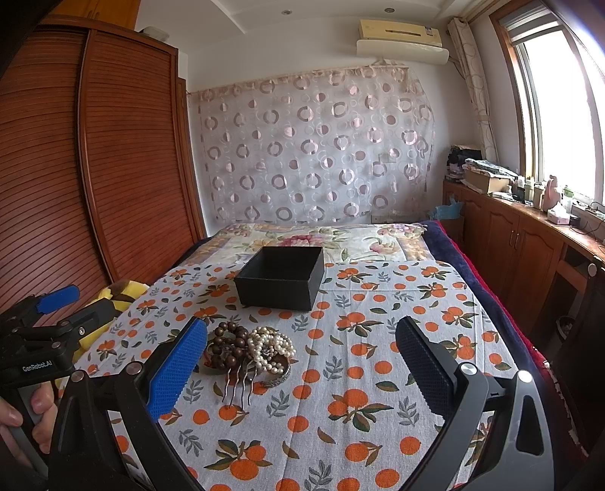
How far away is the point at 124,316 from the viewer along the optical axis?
37.0 cm

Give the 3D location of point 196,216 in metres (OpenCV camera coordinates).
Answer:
(-0.706, -0.257, 1.441)

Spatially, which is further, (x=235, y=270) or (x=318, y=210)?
(x=318, y=210)

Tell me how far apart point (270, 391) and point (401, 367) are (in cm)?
15.7

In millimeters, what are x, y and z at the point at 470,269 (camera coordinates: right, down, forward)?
(758, 66, 847)

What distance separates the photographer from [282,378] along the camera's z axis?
246mm

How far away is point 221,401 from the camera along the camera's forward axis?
21.7cm

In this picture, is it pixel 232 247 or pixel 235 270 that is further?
pixel 232 247

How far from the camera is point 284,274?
464 millimetres

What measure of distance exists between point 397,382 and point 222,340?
231 mm

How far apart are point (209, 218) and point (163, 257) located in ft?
4.498

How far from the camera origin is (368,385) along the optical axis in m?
0.225

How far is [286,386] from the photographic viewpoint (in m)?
0.238

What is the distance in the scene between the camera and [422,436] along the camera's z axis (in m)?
0.150

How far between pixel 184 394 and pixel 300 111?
219.4 cm

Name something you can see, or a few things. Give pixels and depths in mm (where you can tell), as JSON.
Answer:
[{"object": "metal hair comb", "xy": [244, 375], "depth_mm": 251}, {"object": "open black square box", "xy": [282, 278]}]

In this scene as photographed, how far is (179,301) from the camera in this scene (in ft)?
1.366
